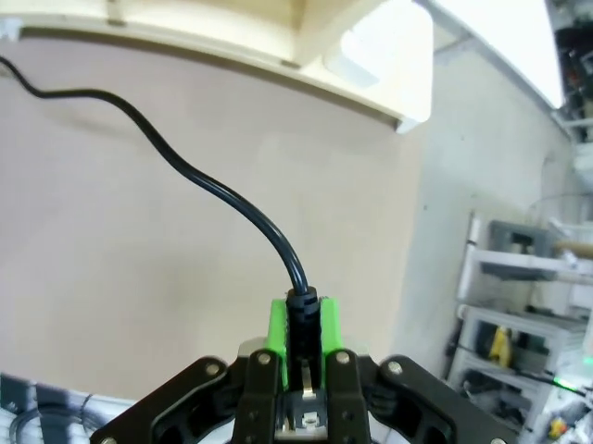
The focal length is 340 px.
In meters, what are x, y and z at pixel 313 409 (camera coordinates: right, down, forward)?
(0.006, 0.068, 0.114)

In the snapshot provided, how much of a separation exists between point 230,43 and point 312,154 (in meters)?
0.167

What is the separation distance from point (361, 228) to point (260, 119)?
0.189 metres

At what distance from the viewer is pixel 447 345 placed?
1.762m

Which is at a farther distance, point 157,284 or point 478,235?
point 478,235

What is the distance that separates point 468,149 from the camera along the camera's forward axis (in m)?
1.772

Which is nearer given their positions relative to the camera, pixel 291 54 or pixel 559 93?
pixel 291 54

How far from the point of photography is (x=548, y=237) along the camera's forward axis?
152.3 centimetres

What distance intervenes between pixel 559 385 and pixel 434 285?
0.872m

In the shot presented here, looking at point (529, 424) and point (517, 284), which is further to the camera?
point (517, 284)

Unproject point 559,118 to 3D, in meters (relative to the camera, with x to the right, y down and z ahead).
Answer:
(2.471, -1.042, 2.347)

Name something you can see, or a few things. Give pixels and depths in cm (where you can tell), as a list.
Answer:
- cable [212, 184]
- tabletop [139, 277]: 33.4 cm

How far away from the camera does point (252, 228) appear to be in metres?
0.380

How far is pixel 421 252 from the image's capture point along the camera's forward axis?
1643 millimetres

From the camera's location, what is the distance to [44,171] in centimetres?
28.7

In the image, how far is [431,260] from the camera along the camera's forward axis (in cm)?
167.2

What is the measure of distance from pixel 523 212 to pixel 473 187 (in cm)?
63.4

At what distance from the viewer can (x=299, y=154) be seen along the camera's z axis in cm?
39.8
